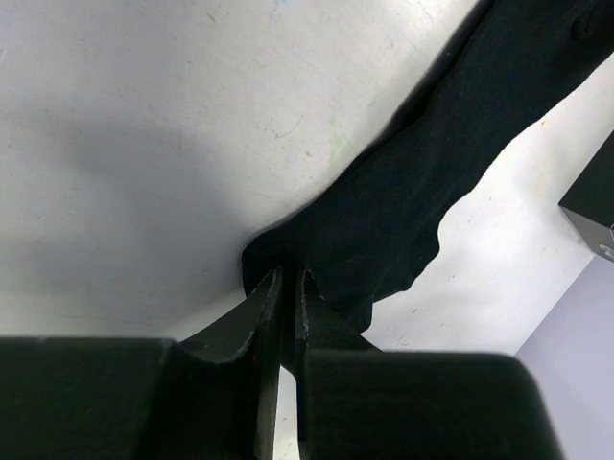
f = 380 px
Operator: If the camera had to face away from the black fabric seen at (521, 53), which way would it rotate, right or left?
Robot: left
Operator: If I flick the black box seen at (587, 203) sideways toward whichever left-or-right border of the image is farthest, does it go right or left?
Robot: left
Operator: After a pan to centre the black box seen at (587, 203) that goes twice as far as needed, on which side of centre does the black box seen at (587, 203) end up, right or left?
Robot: left
